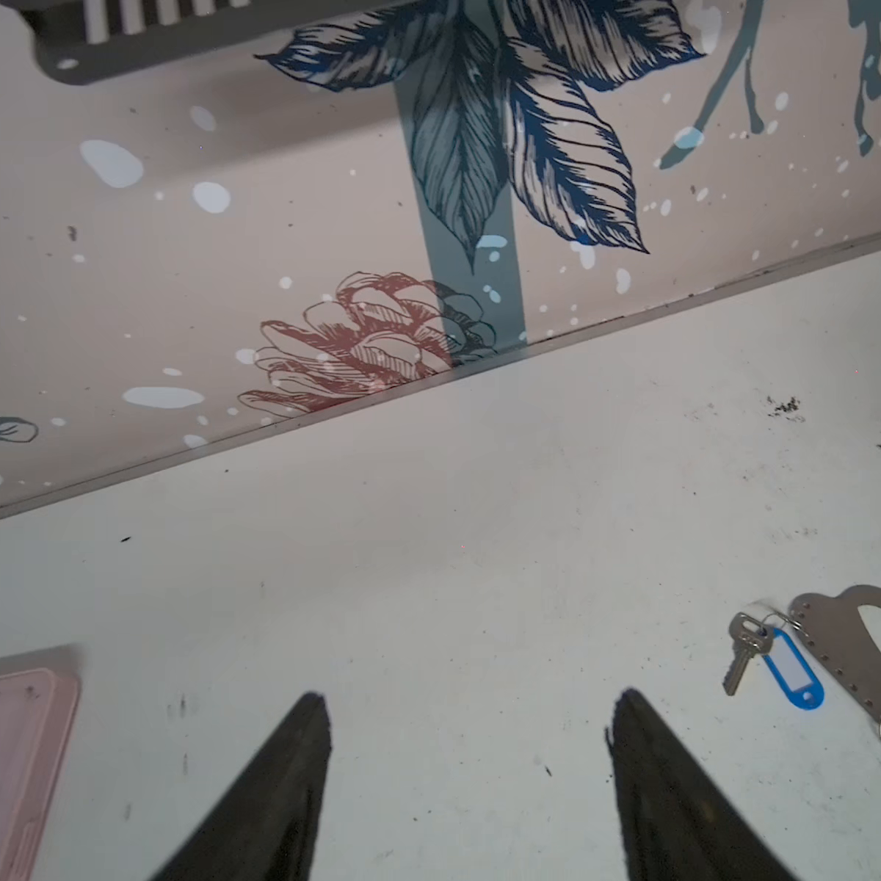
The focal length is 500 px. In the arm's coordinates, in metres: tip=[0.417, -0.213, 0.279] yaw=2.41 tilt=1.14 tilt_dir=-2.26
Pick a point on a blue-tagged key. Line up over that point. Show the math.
Blue-tagged key: pixel (791, 671)
Going straight down, the gripper lands at: (512, 808)
Error right in the picture ≈ 0.189 m
Error up in the picture ≈ 0.068 m
Picture right, in the arm's axes = (cos(yaw), sin(yaw)) = (cos(2.41), sin(2.41)) = (-0.744, 0.668)
Picture up, in the arm's axes = (-sin(yaw), cos(yaw)) = (-0.668, -0.744)
Move = error right · picture right + error up · picture up = 0.189 · (-0.744, 0.668) + 0.068 · (-0.668, -0.744) = (-0.186, 0.076) m
Target = tip + move = (0.417, -0.213) + (-0.186, 0.076) = (0.231, -0.137) m
Length of the move = √((-0.186)² + 0.076²) = 0.201 m
Lined up before the move (within 0.02 m)? 0.201 ≥ 0.02, so no
